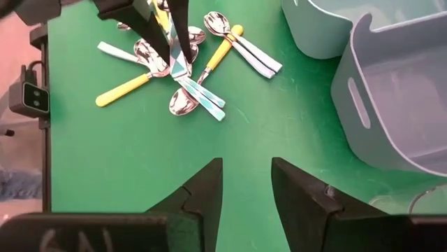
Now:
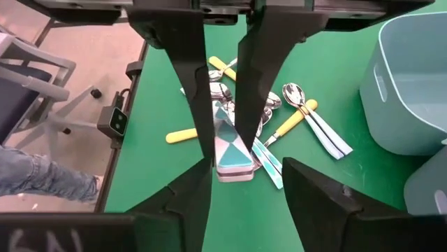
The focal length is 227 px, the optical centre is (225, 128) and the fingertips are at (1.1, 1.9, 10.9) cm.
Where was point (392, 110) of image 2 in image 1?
[305, 12]
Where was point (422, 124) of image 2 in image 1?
[331, 18]
